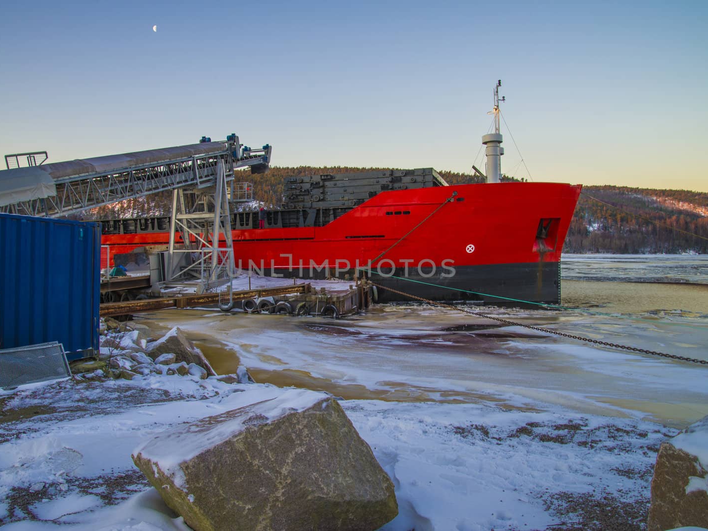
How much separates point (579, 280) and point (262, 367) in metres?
38.9

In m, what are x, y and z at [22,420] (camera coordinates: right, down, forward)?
(-2.97, 1.39, 4.03)

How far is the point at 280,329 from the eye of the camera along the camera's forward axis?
12.5 metres

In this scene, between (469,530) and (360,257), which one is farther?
(360,257)

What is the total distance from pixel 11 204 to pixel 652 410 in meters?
13.2

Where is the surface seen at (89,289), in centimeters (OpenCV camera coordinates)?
(-409, 37, 698)

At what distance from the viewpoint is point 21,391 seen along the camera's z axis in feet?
15.8

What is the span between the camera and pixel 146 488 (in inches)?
114

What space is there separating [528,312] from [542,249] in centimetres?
261

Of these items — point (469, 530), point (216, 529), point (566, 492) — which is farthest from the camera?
point (566, 492)

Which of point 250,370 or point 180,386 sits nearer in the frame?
point 180,386

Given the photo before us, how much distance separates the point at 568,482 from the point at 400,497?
1.28 metres

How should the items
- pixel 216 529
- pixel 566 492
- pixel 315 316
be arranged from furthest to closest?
pixel 315 316, pixel 566 492, pixel 216 529

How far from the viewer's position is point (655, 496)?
2.29 meters

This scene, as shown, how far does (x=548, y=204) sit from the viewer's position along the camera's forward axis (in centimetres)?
1740

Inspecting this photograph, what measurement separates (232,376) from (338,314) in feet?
28.5

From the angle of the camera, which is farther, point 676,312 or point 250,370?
point 676,312

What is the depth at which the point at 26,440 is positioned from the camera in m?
3.42

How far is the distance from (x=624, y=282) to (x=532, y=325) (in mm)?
28517

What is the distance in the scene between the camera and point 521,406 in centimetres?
609

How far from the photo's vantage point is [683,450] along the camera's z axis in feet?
7.27

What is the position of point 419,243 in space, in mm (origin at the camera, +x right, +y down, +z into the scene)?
(2578, -876, 18345)

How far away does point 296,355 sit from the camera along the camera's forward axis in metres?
9.50
